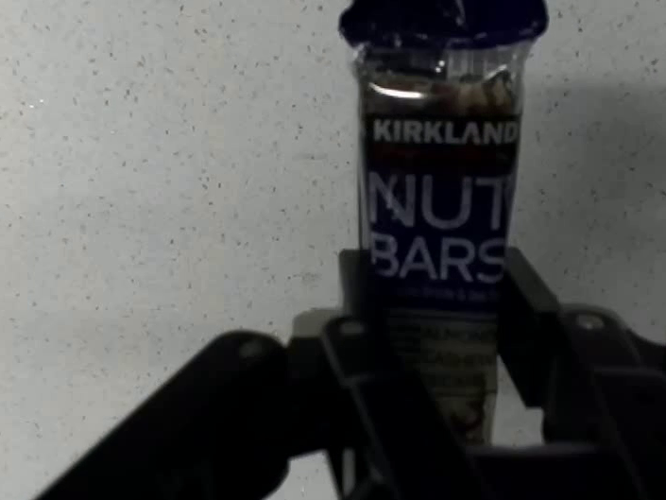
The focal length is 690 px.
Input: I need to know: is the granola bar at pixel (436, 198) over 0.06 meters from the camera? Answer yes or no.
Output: Yes.
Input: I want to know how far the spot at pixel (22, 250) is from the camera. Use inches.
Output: 15.9 inches.
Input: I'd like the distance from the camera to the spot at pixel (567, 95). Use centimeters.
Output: 33.5 centimeters.
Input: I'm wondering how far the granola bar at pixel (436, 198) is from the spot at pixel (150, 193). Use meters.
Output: 0.268 meters.
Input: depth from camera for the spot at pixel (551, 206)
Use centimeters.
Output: 35.9 centimeters.
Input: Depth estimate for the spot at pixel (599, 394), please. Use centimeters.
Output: 10.1 centimeters.
